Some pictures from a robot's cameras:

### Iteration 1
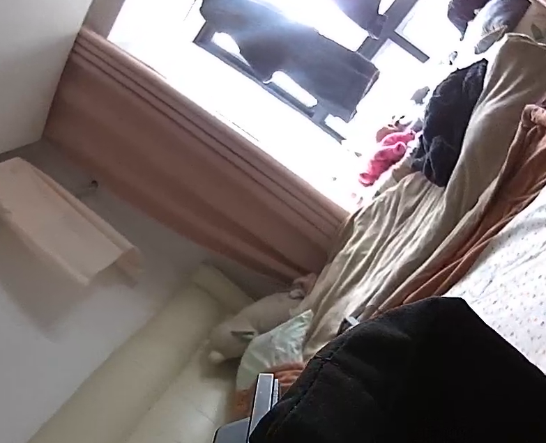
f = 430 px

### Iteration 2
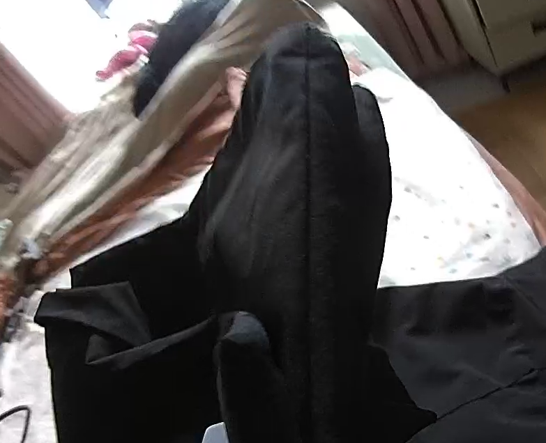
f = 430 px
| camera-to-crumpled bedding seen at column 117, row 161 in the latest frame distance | 1.1 metres |
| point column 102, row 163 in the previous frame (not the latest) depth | 2.2 metres |
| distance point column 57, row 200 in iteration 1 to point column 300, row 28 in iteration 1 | 1.5 metres |
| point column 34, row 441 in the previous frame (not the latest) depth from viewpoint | 1.1 metres |
